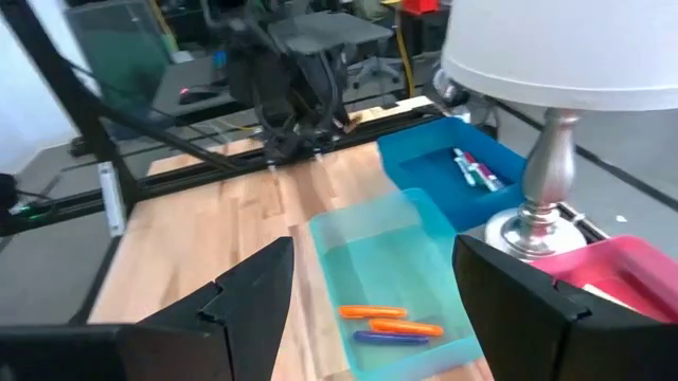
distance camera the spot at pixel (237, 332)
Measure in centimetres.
6.3 centimetres

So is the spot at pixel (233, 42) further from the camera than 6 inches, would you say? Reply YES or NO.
YES

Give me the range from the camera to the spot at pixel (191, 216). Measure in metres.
0.676 metres

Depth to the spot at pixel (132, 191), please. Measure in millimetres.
732 millimetres

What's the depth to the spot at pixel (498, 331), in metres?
0.081 metres

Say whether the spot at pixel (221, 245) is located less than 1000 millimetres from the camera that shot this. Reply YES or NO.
YES

